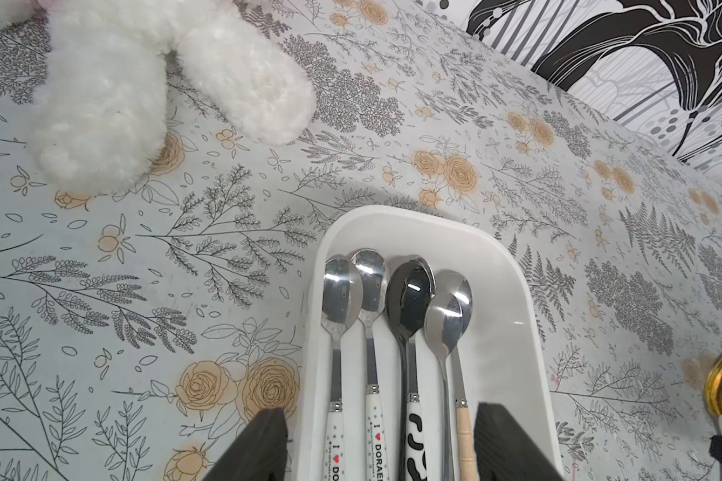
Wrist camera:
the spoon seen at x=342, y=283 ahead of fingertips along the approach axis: 15 cm
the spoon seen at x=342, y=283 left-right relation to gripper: Left
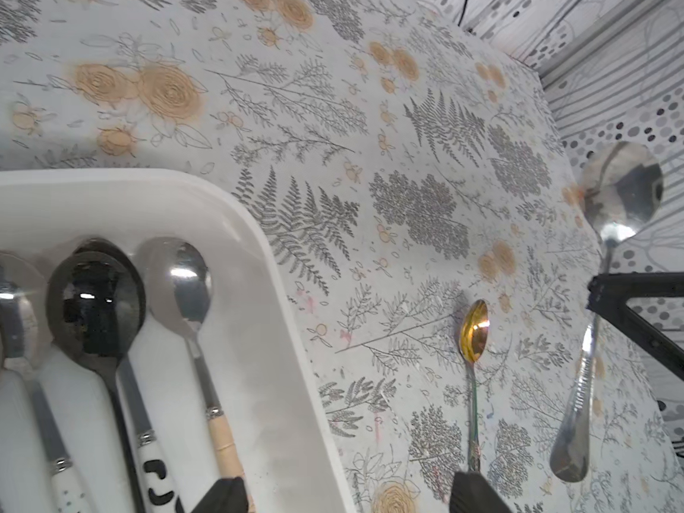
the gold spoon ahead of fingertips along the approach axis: 24 cm
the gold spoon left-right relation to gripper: Right
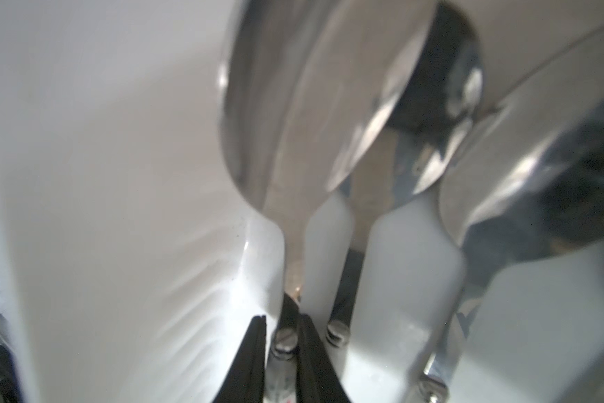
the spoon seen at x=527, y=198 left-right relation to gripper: Right
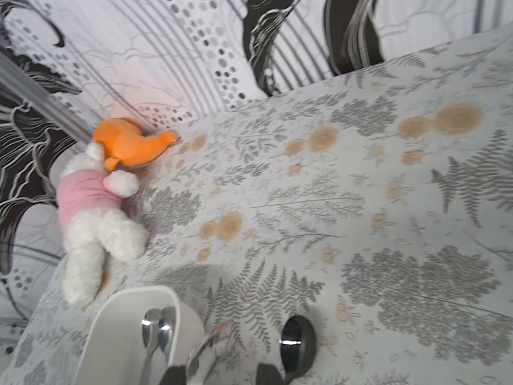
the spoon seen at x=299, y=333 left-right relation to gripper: Right
